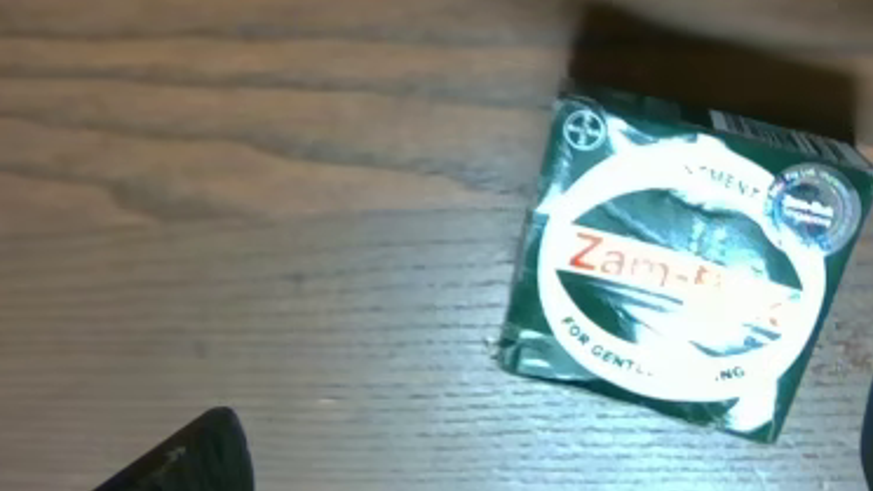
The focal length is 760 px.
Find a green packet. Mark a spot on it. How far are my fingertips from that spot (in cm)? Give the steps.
Where the fingertips would meet: pixel (529, 457), depth ≈ 9.5 cm
Green packet: pixel (695, 219), depth ≈ 14.5 cm
Forward = object depth - fingertip depth = 14.5 - 9.5 = 5.0 cm
Right of the fingertips ≈ 3.1 cm
Down from the fingertips ≈ -2.7 cm
Distance = sqrt(forward^2 + right^2 + down^2) = sqrt(5.0^2 + 3.1^2 + (-2.7)^2) = 6.5 cm
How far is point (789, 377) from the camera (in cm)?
15.0
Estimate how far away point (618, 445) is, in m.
0.19
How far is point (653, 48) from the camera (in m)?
0.16
